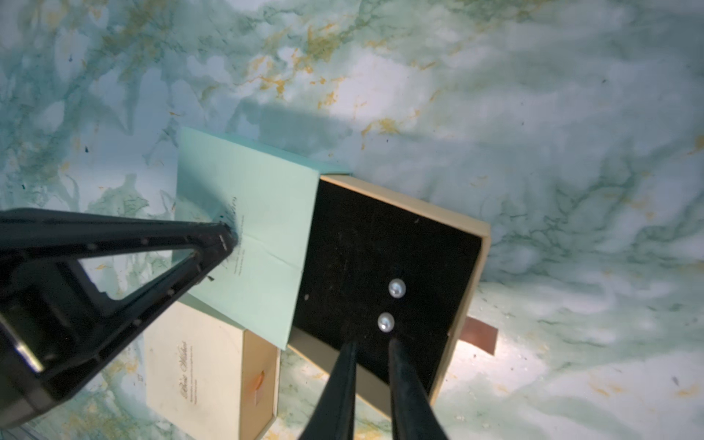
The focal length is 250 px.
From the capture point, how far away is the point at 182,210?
14.7 centimetres

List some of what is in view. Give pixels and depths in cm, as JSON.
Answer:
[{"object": "mint-green card sleeve", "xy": [248, 213], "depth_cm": 13.0}]

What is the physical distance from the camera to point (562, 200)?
11.1 centimetres

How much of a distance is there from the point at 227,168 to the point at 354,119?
0.074 m

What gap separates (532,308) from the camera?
0.392 feet

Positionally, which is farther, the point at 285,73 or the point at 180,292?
the point at 285,73

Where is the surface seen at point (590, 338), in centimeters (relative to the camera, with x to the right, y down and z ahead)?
(10.3, 5.3, 11.3)

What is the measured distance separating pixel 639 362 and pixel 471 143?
116mm

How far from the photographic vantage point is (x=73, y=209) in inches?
9.96

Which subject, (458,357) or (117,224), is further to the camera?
(458,357)

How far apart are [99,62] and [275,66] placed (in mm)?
188

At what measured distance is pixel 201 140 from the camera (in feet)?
0.443

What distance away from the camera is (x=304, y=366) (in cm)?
17.4

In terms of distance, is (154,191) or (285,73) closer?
(285,73)

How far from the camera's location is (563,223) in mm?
111

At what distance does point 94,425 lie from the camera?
0.289m

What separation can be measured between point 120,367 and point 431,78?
38.2 cm

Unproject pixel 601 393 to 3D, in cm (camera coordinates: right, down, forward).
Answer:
(10.9, 7.7, 11.3)
